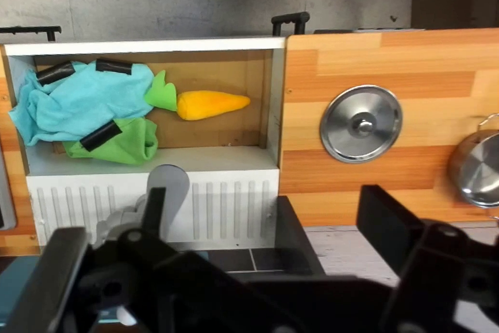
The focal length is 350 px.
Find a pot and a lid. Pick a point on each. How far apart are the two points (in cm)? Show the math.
Pot: pixel (491, 169), depth ≈ 44.3 cm
Lid: pixel (360, 125), depth ≈ 43.8 cm
Offset in the image plane ≈ 17.4 cm
Depth offset = 44.3 - 43.8 = 0.5 cm
Straight-line distance = sqrt(offset in the image plane^2 + depth offset^2) = sqrt(17.4^2 + 0.5^2) = 17.4 cm
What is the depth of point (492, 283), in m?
0.111
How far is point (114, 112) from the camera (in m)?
0.456
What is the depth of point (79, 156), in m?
0.481
